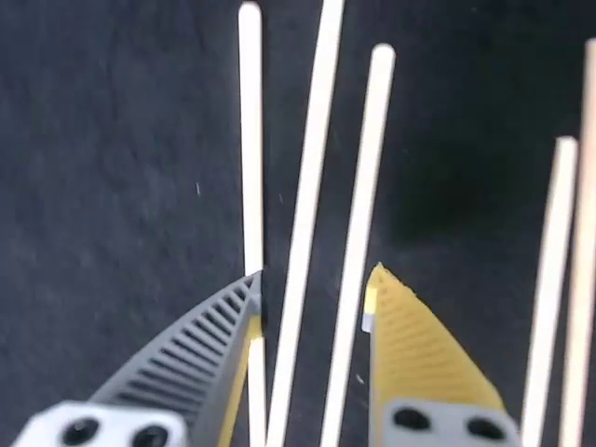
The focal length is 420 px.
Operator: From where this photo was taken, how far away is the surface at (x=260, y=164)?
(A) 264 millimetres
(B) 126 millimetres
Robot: (B)
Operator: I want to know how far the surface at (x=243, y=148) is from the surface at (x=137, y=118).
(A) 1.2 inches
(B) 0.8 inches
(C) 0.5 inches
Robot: (A)
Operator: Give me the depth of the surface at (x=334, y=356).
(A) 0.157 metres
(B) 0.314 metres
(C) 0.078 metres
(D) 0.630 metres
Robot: (A)
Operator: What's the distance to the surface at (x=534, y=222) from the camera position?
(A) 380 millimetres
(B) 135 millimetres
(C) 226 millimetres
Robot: (B)
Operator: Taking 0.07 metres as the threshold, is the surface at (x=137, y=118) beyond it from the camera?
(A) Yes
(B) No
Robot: (A)
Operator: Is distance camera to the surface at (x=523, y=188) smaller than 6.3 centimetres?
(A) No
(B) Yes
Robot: (A)
